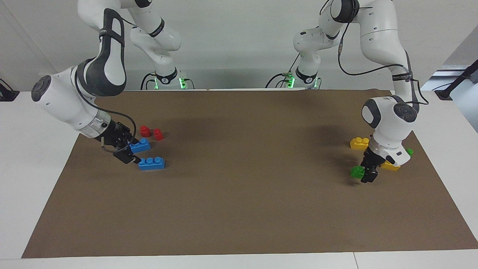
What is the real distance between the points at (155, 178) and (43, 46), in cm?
152.0
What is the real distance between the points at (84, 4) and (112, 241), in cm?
75.7
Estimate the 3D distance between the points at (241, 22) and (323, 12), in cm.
73.5
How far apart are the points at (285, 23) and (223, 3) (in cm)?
44.6
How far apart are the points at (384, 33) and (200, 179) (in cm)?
82.6
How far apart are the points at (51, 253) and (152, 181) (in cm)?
38.5
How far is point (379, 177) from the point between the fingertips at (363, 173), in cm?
7.8
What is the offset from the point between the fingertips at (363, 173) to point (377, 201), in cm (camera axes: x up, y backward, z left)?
-10.2, 4.8, -2.8
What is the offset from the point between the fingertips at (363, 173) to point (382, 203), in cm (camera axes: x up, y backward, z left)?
-10.8, 5.0, -4.7
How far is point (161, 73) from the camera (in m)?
1.25
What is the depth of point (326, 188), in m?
0.93
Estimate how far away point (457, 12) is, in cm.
159.5
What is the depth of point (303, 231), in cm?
82.9
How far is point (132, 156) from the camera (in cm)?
75.0
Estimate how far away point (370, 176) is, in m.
0.84
